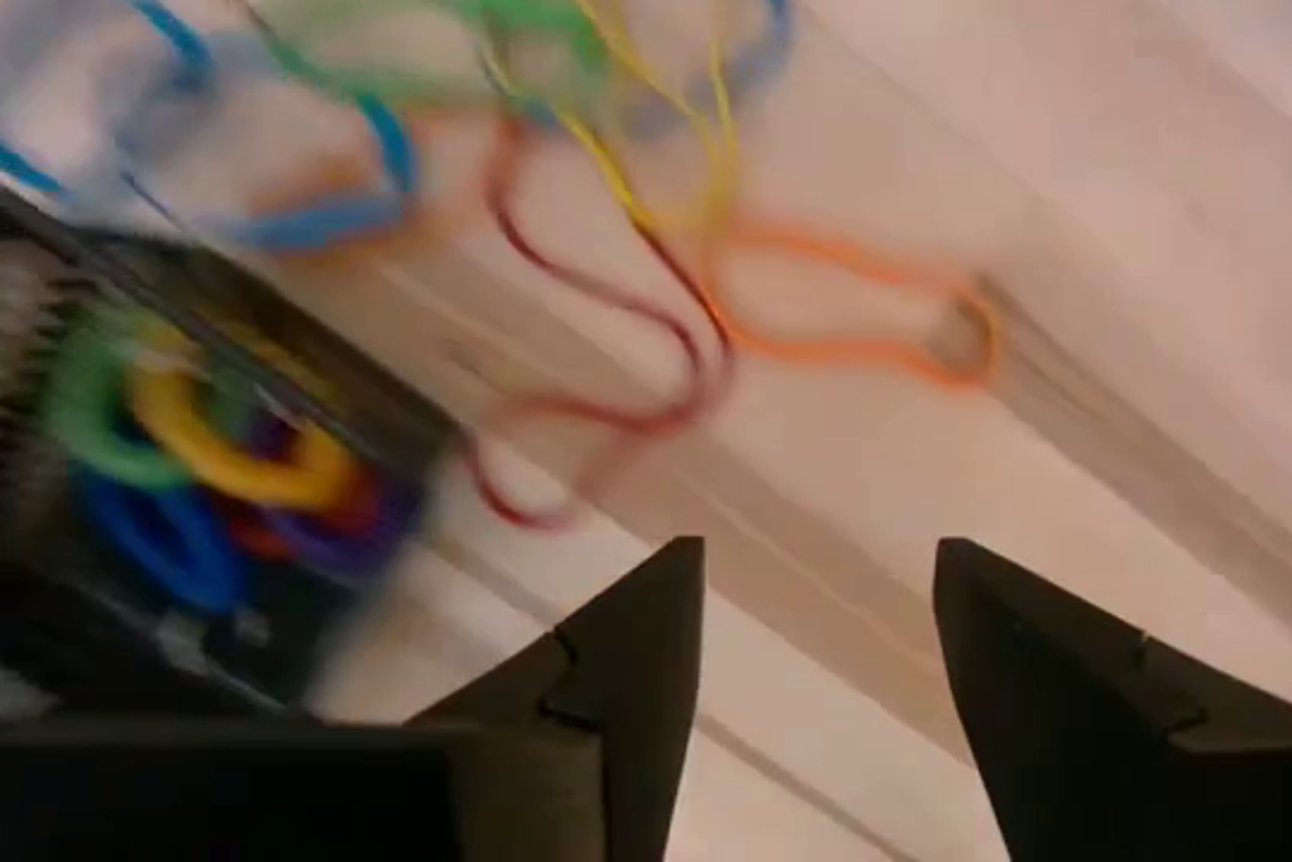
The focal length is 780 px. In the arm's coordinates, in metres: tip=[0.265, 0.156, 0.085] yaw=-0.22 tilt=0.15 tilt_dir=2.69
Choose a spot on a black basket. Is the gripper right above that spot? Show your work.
Black basket: pixel (250, 657)
Spot straight below the gripper: (846, 390)
Error right in the image ~ -0.173 m
Error up in the image ~ -0.084 m
Image right, in the arm's axes = (cos(yaw), sin(yaw)) = (cos(-0.22), sin(-0.22)) = (0.976, -0.218)
Image up, in the arm's axes = (-sin(yaw), cos(yaw)) = (0.218, 0.976)
Move = error right * image right + error up * image up = -0.173 * (0.976, -0.218) + (-0.084) * (0.218, 0.976) = (-0.187, -0.044) m
Goal = tip + move = (0.265, 0.156) + (-0.187, -0.044) = (0.078, 0.112) m
Distance to move = sqrt((-0.187)**2 + (-0.044)**2) = 0.192 m
Lined up (within 0.02 m)? 0.192 >= 0.02, so no
